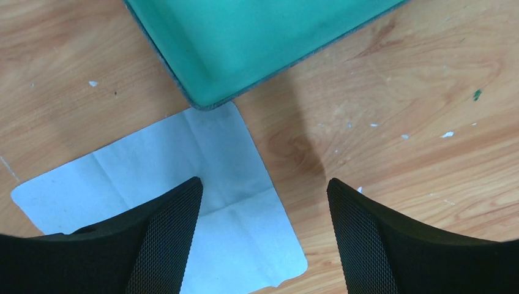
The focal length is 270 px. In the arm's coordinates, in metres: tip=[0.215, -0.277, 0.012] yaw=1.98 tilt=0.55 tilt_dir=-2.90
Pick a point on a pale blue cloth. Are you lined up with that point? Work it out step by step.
Pale blue cloth: at (165, 159)
Where the gripper would land: (262, 178)
Offset right in the image ≈ -0.054 m
Offset up in the image ≈ 0.012 m
Image right, in the arm's axes = (cos(yaw), sin(yaw)) = (cos(1.98), sin(1.98)) = (-0.398, 0.917)
Image up, in the arm's axes = (-sin(yaw), cos(yaw)) = (-0.917, -0.398)
Move = offset right × image right + offset up × image up = -0.054 × (-0.398, 0.917) + 0.012 × (-0.917, -0.398) = (0.010, -0.054) m
Goal = tip + move = (0.215, -0.277) + (0.010, -0.054) = (0.225, -0.331) m
Distance to move = √(0.010² + (-0.054)²) = 0.055 m
Lined up (within 0.02 m)? 0.055 ≥ 0.02, so no
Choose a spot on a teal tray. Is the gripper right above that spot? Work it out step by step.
Teal tray: at (257, 43)
Where the gripper would land: (262, 178)
Offset right in the image ≈ -0.004 m
Offset up in the image ≈ 0.074 m
Image right, in the arm's axes = (cos(yaw), sin(yaw)) = (cos(1.98), sin(1.98)) = (-0.398, 0.917)
Image up, in the arm's axes = (-sin(yaw), cos(yaw)) = (-0.917, -0.398)
Move = offset right × image right + offset up × image up = -0.004 × (-0.398, 0.917) + 0.074 × (-0.917, -0.398) = (-0.066, -0.033) m
Goal = tip + move = (0.215, -0.277) + (-0.066, -0.033) = (0.149, -0.310) m
Distance to move = √((-0.066)² + (-0.033)²) = 0.074 m
Lined up (within 0.02 m)? 0.074 ≥ 0.02, so no
